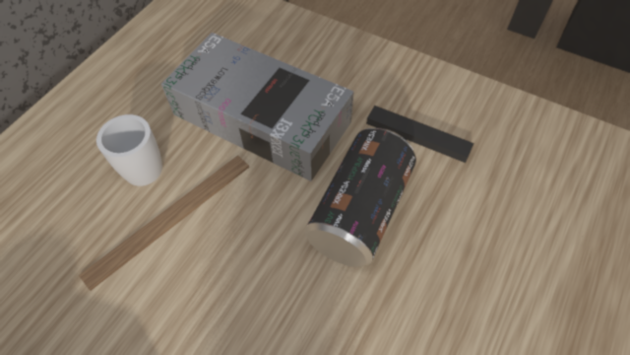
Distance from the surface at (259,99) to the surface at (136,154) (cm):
13
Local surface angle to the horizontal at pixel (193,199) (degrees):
1
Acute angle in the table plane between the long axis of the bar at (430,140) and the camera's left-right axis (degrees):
28
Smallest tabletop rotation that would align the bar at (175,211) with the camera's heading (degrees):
47
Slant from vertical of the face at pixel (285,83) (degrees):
90
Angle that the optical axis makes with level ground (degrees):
58
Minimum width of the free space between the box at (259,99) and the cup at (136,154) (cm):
5
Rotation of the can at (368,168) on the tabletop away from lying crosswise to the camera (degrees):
64
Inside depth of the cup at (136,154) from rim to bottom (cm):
6
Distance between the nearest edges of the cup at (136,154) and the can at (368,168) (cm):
17
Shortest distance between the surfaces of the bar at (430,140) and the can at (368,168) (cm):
4
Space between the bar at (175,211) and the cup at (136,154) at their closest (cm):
4
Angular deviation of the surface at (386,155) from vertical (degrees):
76
